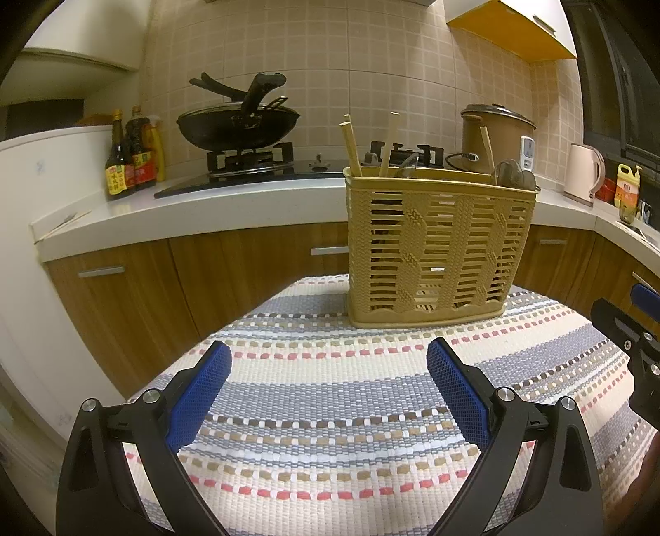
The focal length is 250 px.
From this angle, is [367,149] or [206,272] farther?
[367,149]

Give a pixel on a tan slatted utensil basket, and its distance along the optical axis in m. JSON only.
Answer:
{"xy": [437, 248], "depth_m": 0.197}

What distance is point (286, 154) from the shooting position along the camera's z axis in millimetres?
573

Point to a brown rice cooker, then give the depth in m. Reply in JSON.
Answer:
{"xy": [497, 136], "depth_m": 0.542}

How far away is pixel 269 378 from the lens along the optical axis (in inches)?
7.68

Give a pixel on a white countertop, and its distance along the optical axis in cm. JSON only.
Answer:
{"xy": [206, 206], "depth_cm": 30.5}

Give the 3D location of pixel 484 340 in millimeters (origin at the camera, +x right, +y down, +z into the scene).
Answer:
(153, 67, 212)

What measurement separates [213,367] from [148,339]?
1.559 feet

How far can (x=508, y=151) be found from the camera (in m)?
0.545

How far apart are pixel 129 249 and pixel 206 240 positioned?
5.80 inches

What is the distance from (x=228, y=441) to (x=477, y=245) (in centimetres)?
25.4

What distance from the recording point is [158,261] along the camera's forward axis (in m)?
0.343

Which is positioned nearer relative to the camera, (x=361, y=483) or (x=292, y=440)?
(x=361, y=483)

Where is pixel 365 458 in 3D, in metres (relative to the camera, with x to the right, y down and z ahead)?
(0.023, 0.121, 0.132)

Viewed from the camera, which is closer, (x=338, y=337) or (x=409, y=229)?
(x=409, y=229)

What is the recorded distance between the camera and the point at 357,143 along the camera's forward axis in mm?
821

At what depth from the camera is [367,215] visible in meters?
0.189

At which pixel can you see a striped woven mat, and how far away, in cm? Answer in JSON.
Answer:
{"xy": [330, 417], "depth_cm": 16.3}

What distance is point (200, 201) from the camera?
300 mm

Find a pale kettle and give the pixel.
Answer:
(584, 173)

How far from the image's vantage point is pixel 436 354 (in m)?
0.097

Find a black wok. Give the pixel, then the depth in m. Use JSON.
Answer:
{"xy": [237, 126], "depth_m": 0.423}

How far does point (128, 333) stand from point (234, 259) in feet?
1.051
